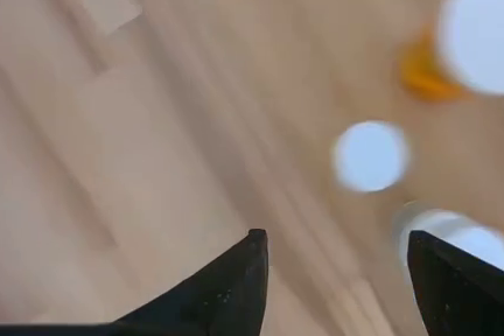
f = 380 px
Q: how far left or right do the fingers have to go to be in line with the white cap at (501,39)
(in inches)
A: right by 2.2 inches
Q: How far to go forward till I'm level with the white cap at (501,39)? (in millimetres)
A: 43 millimetres
